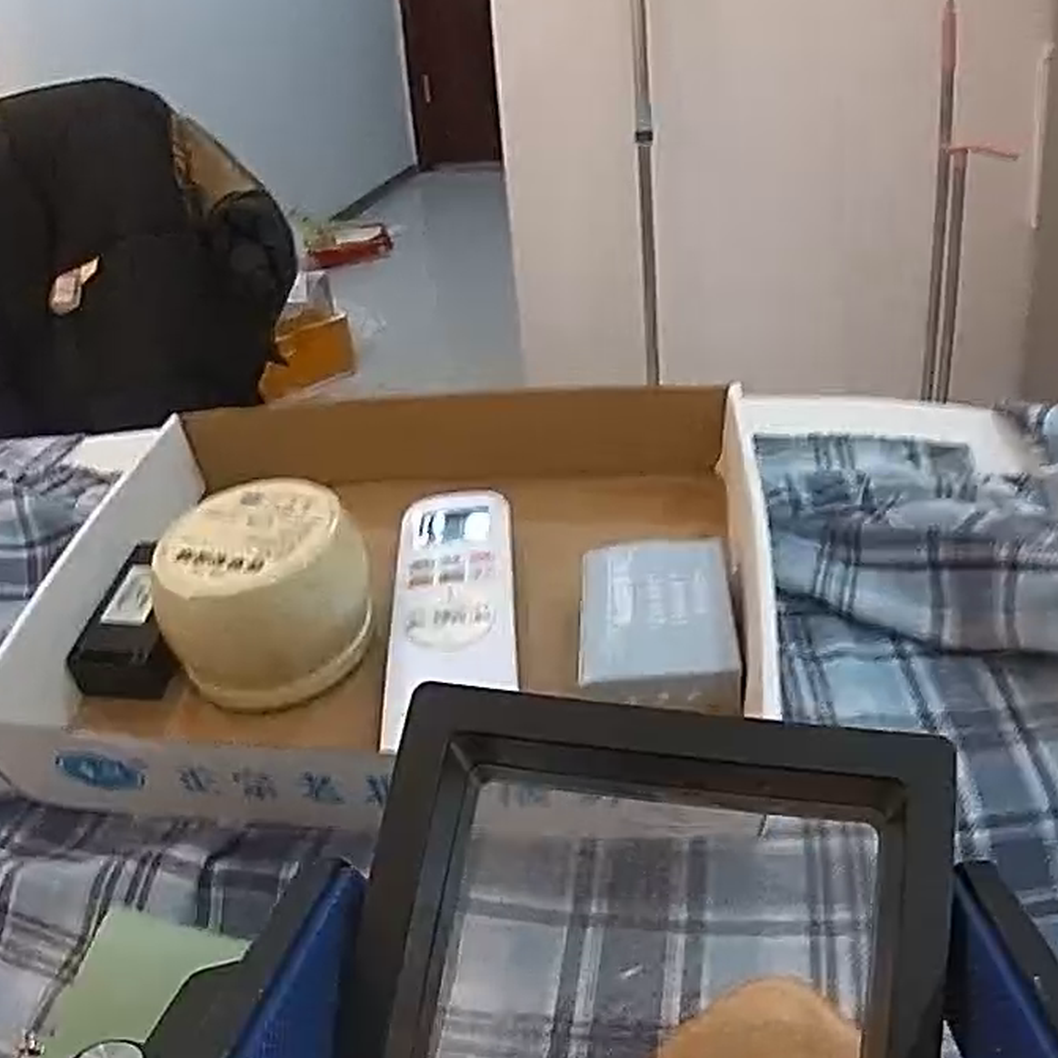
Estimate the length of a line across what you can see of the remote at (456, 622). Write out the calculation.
Real span ~ 4.0 cm
Endpoints: (391, 622), (514, 622)
Span in the image = 514 - 391 = 123 px
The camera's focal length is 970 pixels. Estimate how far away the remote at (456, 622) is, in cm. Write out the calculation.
Depth = focal length * real span / span in the image = 970 * 4.0 / 123 = 31.5 cm
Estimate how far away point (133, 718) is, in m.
0.29
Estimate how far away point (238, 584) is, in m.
0.27
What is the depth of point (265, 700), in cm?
28.8
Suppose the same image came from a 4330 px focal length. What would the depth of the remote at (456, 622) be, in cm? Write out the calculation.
Depth = focal length * real span / span in the image = 4330 * 4.0 / 123 = 140.8 cm
